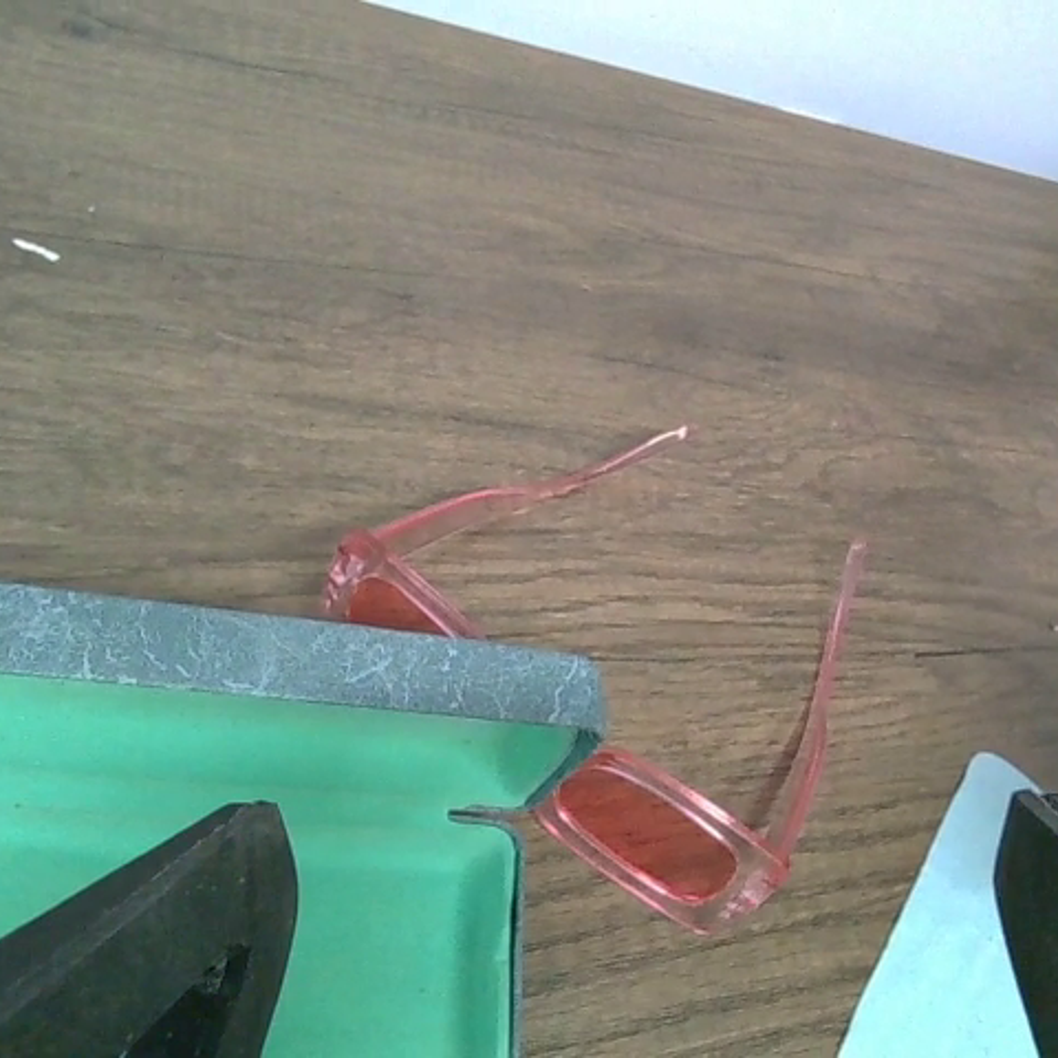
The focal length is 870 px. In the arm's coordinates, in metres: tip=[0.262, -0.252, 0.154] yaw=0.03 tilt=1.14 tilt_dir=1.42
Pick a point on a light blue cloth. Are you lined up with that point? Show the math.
Light blue cloth: pixel (944, 997)
Where the gripper would land if it went straight down: (423, 1042)
Offset right in the picture ≈ 0.150 m
Offset up in the picture ≈ 0.019 m
Picture right, in the arm's axes = (cos(yaw), sin(yaw)) = (cos(0.03), sin(0.03)) = (1.000, 0.030)
Picture up, in the arm's axes = (-sin(yaw), cos(yaw)) = (-0.030, 1.000)
Move = offset right × picture right + offset up × picture up = 0.150 × (1.000, 0.030) + 0.019 × (-0.030, 1.000) = (0.149, 0.024) m
New position = tip + move = (0.262, -0.252) + (0.149, 0.024) = (0.411, -0.228) m
Distance to move = √(0.149² + 0.024²) = 0.151 m
Lined up (within 0.02 m)? 0.151 ≥ 0.02, so no
